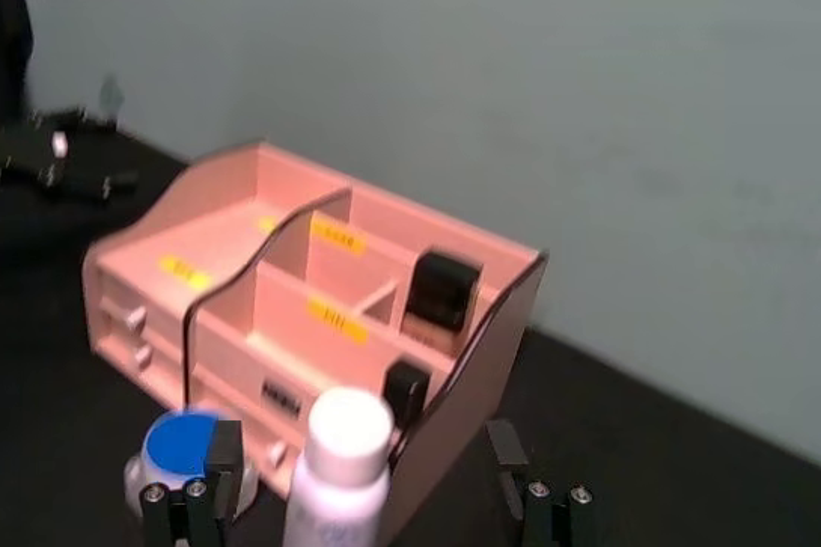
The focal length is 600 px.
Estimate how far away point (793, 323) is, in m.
0.456
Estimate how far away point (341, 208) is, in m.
0.485
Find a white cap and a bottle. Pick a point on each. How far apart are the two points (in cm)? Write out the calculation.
White cap: at (350, 424), depth ≈ 24.8 cm
Bottle: at (341, 478), depth ≈ 24.5 cm
Difference across the image ≈ 2.2 cm
Depth difference = 24.8 - 24.5 = 0.3 cm
Straight-line distance = √(difference across the image² + depth difference²) = √(2.2² + 0.3²) = 2.2 cm
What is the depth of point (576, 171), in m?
0.521
